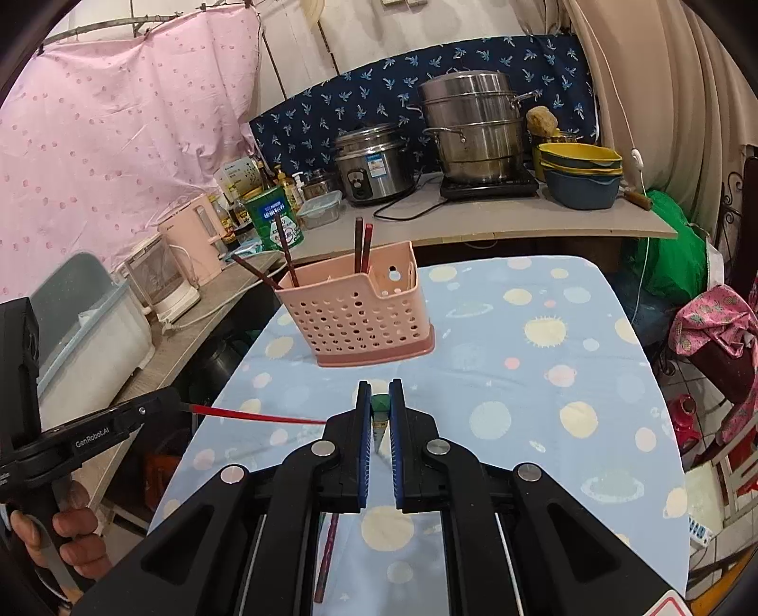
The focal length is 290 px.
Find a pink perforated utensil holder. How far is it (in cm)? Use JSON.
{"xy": [354, 319], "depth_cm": 38.2}
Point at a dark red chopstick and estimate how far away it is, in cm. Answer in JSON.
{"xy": [293, 275], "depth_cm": 41.7}
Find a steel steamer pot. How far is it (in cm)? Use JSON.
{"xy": [472, 110], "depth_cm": 57.4}
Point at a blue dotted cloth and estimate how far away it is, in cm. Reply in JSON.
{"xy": [535, 371], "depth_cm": 32.2}
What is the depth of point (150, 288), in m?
0.677
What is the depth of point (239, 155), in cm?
108.8
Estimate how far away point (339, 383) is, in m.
0.414
